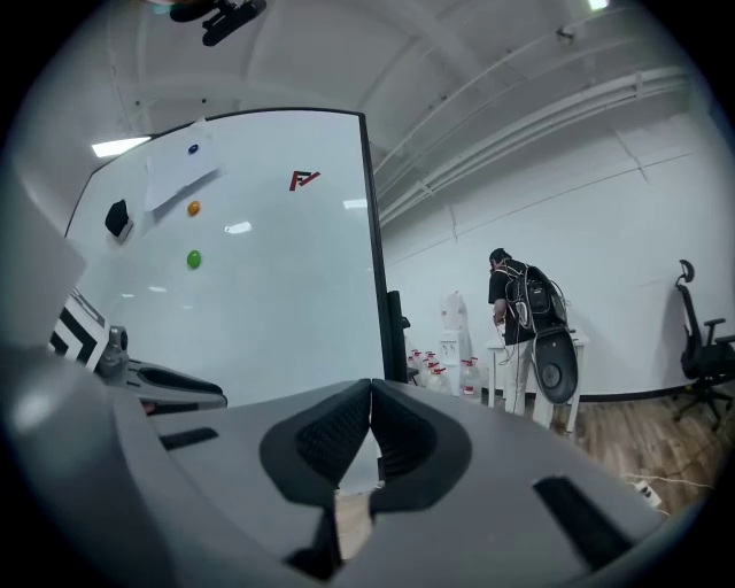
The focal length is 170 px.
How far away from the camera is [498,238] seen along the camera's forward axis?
1918 millimetres

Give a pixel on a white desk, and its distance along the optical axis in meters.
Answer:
(498, 355), 1.445 meters

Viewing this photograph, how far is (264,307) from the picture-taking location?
0.860ft

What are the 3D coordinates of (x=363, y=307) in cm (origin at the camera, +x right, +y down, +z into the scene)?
(-1.3, 2.6, 30.9)

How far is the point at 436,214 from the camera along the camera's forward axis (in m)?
2.736

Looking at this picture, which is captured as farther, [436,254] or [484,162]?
[436,254]

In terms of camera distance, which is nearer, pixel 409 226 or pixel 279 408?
pixel 279 408

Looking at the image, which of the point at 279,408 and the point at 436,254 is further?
the point at 436,254

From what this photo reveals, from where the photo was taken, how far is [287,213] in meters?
0.300

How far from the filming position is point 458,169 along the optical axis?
1796mm

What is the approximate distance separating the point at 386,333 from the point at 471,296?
237.5 centimetres

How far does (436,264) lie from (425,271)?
0.242 m

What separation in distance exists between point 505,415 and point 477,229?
2748 mm

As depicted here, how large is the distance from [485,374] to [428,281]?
163.9cm

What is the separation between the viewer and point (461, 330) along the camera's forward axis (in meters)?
2.168

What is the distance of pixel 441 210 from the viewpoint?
266.8 cm

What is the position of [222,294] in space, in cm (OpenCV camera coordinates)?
(-25.4, 0.3, 24.4)

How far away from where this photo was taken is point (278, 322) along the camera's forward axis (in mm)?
265
